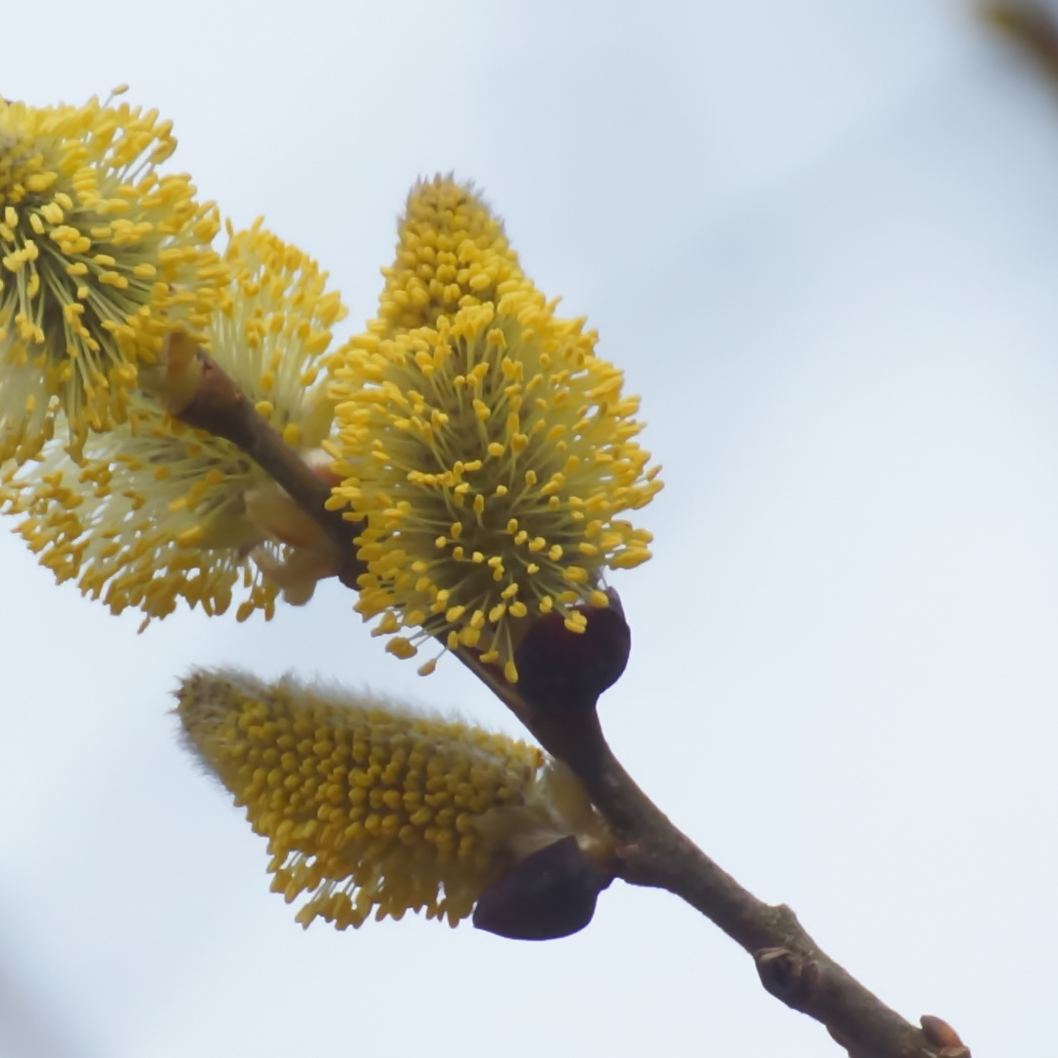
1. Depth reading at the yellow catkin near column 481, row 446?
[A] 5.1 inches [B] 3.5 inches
A
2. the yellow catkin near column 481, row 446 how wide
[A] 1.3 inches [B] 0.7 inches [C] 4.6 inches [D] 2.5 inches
B
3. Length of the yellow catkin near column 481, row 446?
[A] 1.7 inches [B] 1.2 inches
B
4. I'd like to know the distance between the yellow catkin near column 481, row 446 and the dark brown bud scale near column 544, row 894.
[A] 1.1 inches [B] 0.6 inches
A
